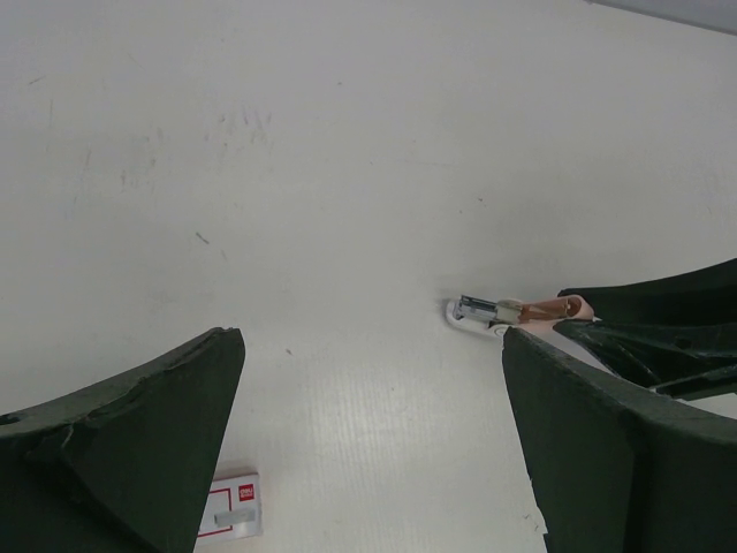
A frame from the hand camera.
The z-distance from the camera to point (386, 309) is 38 centimetres.
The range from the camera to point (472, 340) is 40 centimetres.
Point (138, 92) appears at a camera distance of 37 centimetres.
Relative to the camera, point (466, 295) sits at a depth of 41 centimetres.
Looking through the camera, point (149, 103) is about 37 centimetres away.
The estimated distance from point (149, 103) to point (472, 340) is 34 centimetres.
